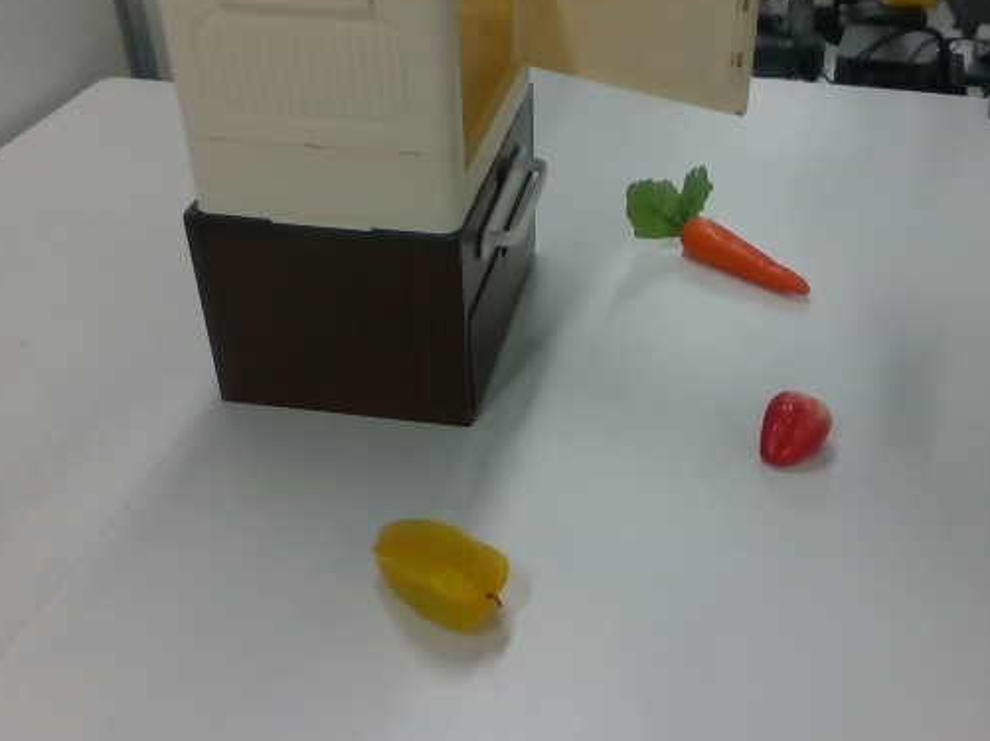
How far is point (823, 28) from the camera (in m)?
1.067
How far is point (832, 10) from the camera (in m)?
1.061
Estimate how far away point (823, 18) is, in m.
1.063
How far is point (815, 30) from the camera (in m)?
1.077
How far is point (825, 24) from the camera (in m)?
1.063
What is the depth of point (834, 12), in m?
1.061
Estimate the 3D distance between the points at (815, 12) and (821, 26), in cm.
1.4
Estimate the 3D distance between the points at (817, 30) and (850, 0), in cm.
9.3
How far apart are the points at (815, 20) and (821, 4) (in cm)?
1.7
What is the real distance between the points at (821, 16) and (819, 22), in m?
0.005
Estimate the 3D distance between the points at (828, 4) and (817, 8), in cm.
1.1
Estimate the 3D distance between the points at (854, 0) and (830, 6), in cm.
10.2
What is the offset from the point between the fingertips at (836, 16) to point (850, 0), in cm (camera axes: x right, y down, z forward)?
2.1, -2.4, 2.9
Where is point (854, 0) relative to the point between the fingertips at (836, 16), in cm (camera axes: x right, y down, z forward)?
2.5, -2.3, 2.8
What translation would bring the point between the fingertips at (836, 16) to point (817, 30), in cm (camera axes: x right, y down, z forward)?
-2.8, 2.3, -3.5
